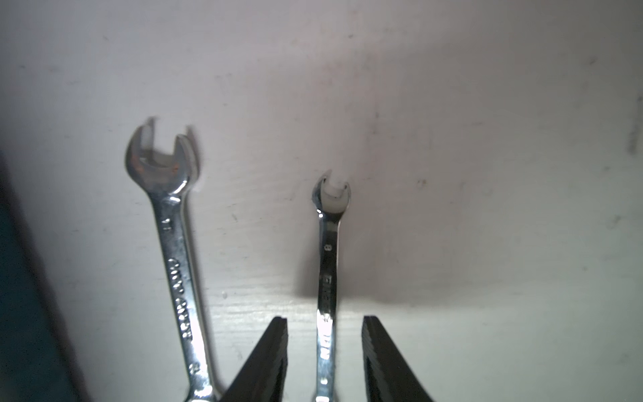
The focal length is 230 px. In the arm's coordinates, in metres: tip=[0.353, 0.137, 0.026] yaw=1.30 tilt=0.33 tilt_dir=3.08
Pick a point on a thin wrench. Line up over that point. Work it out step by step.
Thin wrench: at (328, 250)
Where the gripper would land: (323, 310)
Gap right in the picture ≈ 0.003 m
Gap up in the picture ≈ 0.028 m
Picture right, in the arm's axes = (cos(yaw), sin(yaw)) = (cos(1.30), sin(1.30)) = (0.267, 0.964)
Picture up, in the arm's axes = (-sin(yaw), cos(yaw)) = (-0.964, 0.267)
Move = gap right * picture right + gap up * picture up = 0.003 * (0.267, 0.964) + 0.028 * (-0.964, 0.267) = (-0.026, 0.010) m
Goal = tip + move = (0.353, 0.137) + (-0.026, 0.010) = (0.327, 0.147) m
Distance to move = sqrt((-0.026)^2 + 0.010^2) = 0.028 m
Lined up already (within 0.02 m)? 0.028 >= 0.02, so no
